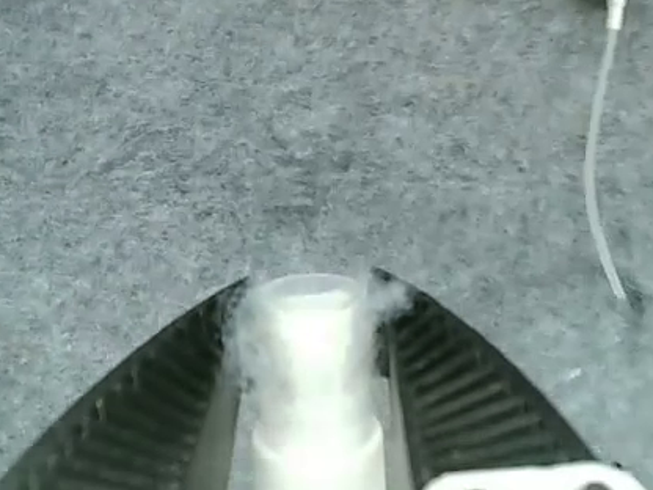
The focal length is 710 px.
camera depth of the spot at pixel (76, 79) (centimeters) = 22
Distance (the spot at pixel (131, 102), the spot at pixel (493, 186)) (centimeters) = 12
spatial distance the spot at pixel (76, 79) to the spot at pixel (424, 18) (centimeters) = 11
